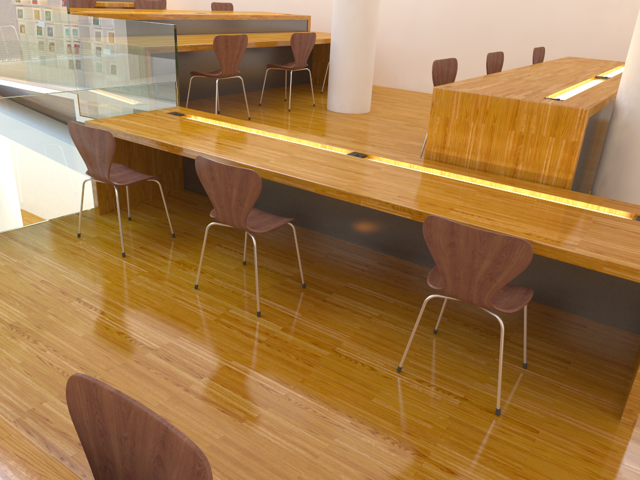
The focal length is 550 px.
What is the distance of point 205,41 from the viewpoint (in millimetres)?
4654

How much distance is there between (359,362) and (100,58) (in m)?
3.25

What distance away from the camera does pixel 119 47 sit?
13.4 feet

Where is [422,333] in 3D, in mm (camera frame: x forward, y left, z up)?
(2527, -466, -426)

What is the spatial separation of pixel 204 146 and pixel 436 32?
4.41 meters

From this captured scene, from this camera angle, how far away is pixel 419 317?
2.14 m

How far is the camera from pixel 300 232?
11.6 feet

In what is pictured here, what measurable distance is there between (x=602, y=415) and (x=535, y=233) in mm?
727

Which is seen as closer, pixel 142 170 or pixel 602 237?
pixel 602 237

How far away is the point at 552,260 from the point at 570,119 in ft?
2.24

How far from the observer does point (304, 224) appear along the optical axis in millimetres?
3587

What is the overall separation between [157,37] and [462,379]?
308cm

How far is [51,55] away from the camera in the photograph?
176 inches

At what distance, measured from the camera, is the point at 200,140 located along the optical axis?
310 cm

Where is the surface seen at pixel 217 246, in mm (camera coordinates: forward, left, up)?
(3259, 601, -39)

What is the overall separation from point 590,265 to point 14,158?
303cm

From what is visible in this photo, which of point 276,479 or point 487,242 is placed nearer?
point 276,479

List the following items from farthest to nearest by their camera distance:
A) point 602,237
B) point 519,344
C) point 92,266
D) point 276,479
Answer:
point 92,266 → point 519,344 → point 602,237 → point 276,479

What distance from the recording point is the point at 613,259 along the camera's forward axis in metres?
1.91

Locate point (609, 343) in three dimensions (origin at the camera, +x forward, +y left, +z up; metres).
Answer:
(2.54, -1.32, -0.47)

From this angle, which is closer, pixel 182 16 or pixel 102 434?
pixel 102 434

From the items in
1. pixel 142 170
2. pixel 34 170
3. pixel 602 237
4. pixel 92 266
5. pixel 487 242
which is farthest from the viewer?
pixel 142 170

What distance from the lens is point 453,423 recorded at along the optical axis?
78.6 inches
